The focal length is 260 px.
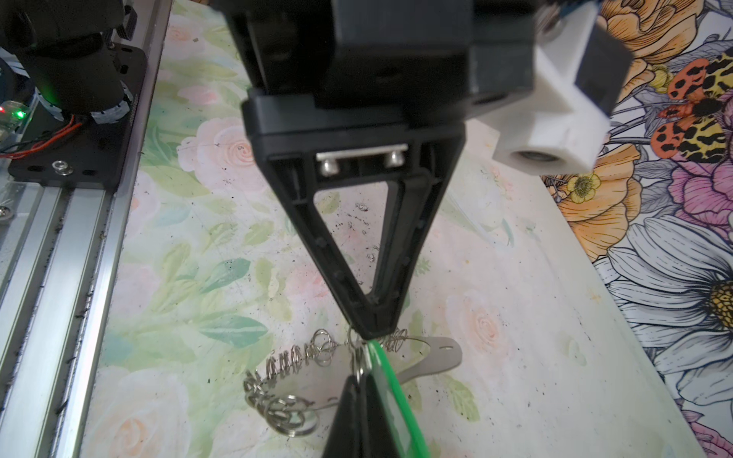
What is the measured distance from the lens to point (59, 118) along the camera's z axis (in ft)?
0.794

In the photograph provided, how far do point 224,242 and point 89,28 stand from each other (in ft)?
0.604

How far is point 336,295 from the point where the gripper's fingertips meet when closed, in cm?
3.3

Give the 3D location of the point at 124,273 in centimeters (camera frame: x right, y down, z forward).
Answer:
(-20.2, 2.7, 21.9)

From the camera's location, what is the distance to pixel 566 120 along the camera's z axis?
87 mm

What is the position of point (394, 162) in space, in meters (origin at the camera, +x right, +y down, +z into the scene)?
(0.011, -0.022, 0.078)

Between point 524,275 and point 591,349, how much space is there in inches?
5.33

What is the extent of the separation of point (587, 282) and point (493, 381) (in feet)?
1.020

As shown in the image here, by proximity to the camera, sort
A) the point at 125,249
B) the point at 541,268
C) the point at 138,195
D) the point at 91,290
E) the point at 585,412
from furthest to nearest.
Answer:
the point at 541,268 > the point at 585,412 > the point at 138,195 > the point at 125,249 > the point at 91,290

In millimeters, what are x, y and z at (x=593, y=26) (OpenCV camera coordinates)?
(76, -65, 84)

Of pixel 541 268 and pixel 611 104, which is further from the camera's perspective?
pixel 541 268

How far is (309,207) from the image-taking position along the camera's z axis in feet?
0.253

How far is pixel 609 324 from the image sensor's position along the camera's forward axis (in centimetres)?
42.7

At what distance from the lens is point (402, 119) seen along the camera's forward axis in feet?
0.238

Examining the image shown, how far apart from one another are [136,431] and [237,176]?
0.230 meters

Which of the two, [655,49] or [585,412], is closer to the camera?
[585,412]

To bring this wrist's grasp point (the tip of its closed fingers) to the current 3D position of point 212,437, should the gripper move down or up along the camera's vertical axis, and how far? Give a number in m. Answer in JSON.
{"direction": "down", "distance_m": 0.087}

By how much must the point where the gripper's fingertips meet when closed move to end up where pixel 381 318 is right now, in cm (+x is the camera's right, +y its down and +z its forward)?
(0.8, -2.0, 1.1)

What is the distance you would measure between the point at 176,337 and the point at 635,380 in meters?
0.610

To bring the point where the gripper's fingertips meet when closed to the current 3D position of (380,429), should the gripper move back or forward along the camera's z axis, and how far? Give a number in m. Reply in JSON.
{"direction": "back", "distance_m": 0.029}

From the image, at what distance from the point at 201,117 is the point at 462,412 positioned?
0.441 meters

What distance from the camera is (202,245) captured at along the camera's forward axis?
25.2 cm

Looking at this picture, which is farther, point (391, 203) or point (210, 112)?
point (210, 112)

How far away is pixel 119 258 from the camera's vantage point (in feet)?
0.735

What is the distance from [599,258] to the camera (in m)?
0.519

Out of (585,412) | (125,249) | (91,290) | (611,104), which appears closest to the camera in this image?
(611,104)

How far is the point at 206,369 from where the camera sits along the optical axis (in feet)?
0.685
